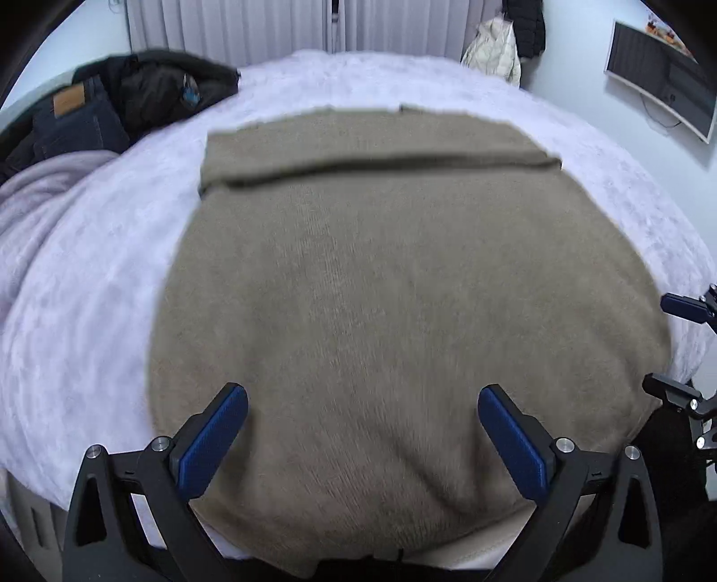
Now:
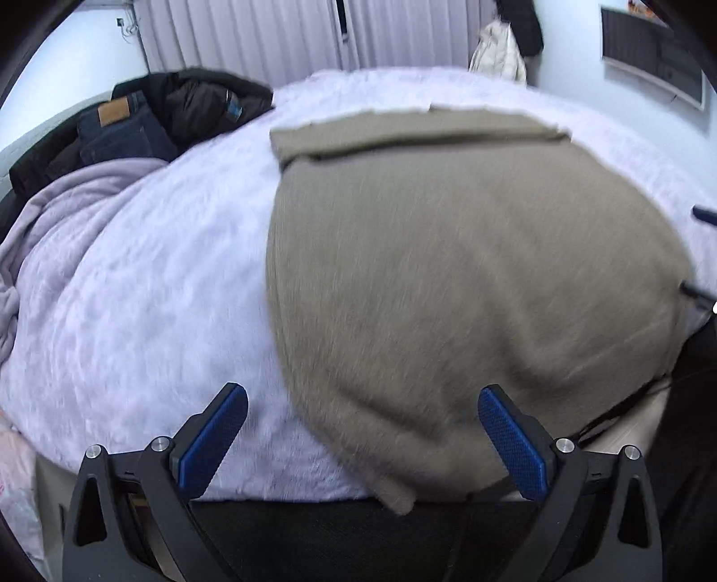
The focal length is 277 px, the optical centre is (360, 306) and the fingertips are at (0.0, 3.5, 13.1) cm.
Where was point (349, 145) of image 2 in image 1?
[276, 169]
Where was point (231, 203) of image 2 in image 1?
[139, 247]
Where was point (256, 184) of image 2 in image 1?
[168, 217]
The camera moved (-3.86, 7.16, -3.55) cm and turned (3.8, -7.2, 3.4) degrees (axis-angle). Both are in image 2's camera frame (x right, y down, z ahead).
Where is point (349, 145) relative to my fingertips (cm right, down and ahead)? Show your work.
In image 1: (276, 169)
Lens distortion: too large to triangulate
Estimated depth ≈ 26.4 cm
Right of the camera ≈ -1.2 cm
Down from the camera ≈ -17.4 cm
From the fingertips = (right, down, depth) - fingertips = (-1.2, -17.4, 26.4) - (0.0, 3.5, 13.1) = (-1.2, -20.9, 13.3) cm
If I closed now, would that point be between the fingertips? no
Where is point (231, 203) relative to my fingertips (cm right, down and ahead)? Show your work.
In image 1: (139, 247)
Lens distortion: significant, but it mostly cancels in the depth
Corrected for the turn = (139, 247) rotated by (-3.8, 7.2, -3.4) degrees = (191, 281)
Disparity in y = 281 - 203 = 78 px
Pixels from centre = 281 - 306 = -25 px
Depth = (focal length × move down - pixels from centre × move ahead) / disparity = (277 × 7.16 - (-25) × (-3.55)) / 78 = (1983.32 - 88.75) / 78 = 1894.57 / 78 = 24.3 cm
Right of the camera ≈ -13.0 cm
Down from the camera ≈ -10.3 cm
From the fingertips = (right, down, depth) - fingertips = (-13.0, -10.3, 24.3) - (0.0, 3.5, 13.1) = (-13.0, -13.8, 11.2) cm
If I closed now, would that point be between the fingertips? no
